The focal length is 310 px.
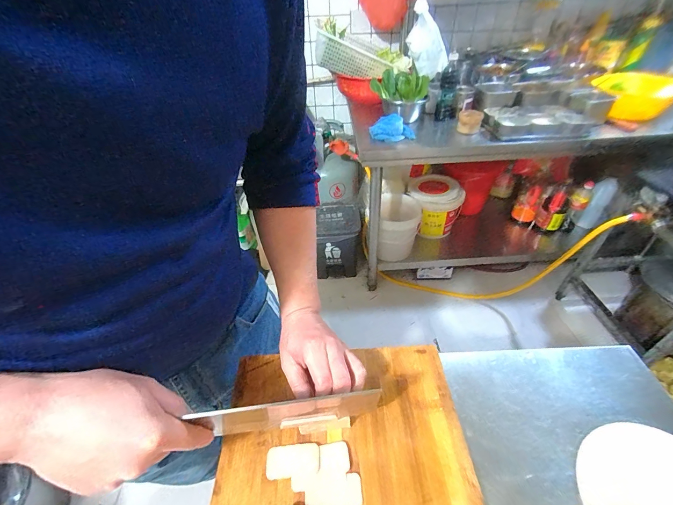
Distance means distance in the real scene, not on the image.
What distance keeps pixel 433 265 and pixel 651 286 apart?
0.912 m

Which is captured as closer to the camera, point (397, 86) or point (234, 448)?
point (234, 448)

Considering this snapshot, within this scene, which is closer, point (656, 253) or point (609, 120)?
point (609, 120)

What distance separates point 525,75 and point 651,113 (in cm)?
46.9

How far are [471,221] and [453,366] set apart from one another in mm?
1774

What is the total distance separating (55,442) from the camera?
235 millimetres

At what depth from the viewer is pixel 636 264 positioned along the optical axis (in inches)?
56.54

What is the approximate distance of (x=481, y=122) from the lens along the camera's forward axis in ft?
3.864

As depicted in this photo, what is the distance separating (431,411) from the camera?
1.358ft

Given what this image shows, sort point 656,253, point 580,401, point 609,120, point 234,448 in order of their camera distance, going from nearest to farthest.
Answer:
point 234,448 < point 580,401 < point 609,120 < point 656,253

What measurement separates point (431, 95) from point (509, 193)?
3.062 ft

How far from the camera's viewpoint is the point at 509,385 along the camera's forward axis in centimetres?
46.3

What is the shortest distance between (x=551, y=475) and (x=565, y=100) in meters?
1.280

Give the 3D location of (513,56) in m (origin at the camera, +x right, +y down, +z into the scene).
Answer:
(0.814, -0.904, 1.451)

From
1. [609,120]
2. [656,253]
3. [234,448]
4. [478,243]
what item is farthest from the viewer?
[478,243]

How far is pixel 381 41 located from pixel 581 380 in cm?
130.8

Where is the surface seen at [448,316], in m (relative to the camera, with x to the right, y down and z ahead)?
(0.572, 0.324, 1.606)

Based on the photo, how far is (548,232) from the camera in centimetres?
170.7

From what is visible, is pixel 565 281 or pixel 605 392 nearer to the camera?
pixel 605 392

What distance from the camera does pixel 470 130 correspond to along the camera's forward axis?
114.5 centimetres

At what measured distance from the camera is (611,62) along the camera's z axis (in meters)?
1.388

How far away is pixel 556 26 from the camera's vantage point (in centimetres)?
154.1

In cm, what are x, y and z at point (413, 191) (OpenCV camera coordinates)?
(39.6, -31.4, 162.4)
